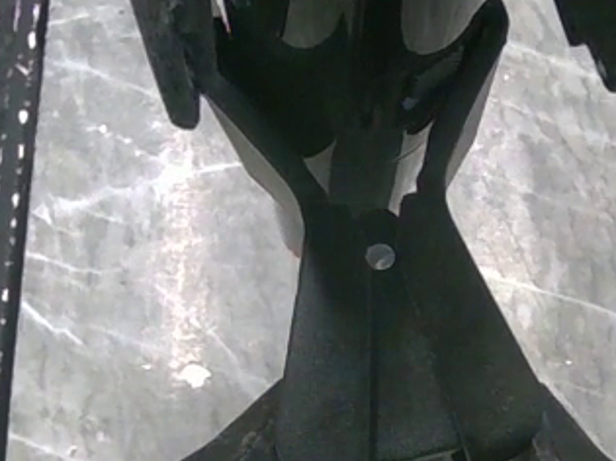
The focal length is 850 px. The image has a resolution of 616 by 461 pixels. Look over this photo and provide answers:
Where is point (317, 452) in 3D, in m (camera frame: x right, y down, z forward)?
(0.001, 0.029, 0.111)

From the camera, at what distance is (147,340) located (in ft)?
1.157

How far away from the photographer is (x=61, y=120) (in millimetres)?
393

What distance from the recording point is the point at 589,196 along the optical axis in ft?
1.149

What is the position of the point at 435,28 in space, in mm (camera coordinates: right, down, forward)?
(16, -25, 105)

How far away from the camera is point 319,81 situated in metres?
0.115

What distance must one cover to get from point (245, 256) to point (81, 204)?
7.4 centimetres

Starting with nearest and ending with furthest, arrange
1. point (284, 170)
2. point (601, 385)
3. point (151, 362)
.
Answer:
point (284, 170) → point (601, 385) → point (151, 362)

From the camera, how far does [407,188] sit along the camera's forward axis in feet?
0.432

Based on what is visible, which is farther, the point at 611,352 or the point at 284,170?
the point at 611,352

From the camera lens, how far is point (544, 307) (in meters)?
0.336

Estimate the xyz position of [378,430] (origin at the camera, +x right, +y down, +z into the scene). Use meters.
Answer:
(0.010, 0.027, 0.114)

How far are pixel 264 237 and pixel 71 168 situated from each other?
89 millimetres

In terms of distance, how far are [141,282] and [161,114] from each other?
0.250 feet

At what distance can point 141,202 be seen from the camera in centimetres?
37.4

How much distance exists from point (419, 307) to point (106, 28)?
1.049ft

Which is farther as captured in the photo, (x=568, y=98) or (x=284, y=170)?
(x=568, y=98)

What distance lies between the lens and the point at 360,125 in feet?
0.390

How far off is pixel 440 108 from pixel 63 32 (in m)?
0.320

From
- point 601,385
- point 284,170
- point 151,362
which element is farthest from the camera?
point 151,362

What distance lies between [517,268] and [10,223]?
8.33 inches

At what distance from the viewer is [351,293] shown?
12.2 cm
